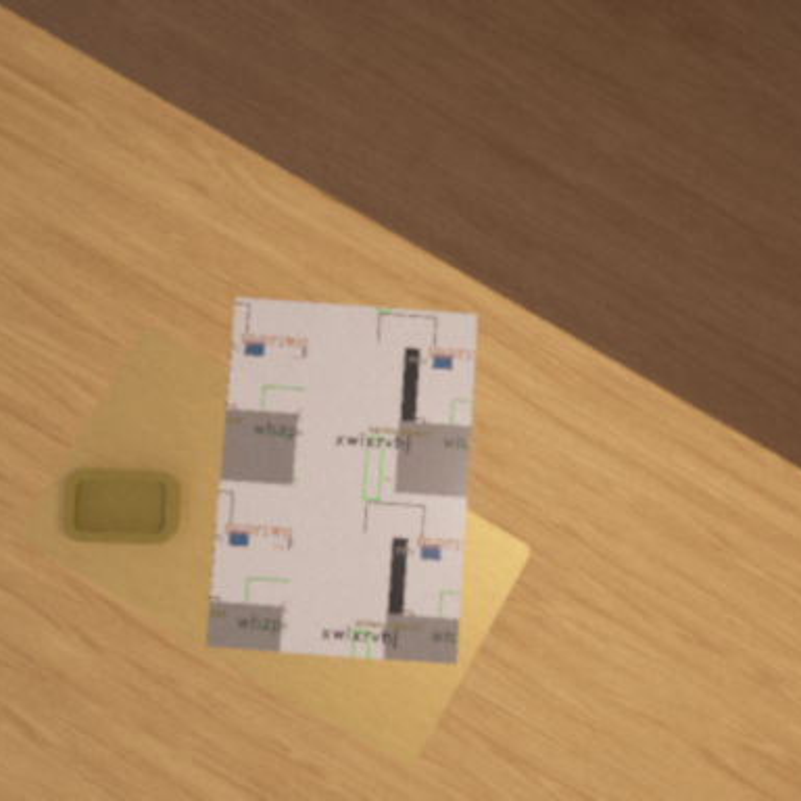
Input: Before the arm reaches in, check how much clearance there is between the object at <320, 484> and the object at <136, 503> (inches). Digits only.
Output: 1.2
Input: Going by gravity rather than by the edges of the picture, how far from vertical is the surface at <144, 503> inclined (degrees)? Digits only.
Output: 90
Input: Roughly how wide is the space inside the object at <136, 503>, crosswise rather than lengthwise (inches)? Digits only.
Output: 1.7
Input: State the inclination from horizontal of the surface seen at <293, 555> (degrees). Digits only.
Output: 0
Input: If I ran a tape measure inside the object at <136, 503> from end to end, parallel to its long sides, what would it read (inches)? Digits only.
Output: 3.0
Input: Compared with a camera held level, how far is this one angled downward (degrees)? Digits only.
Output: 84
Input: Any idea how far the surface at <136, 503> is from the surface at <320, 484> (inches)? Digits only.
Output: 6.1
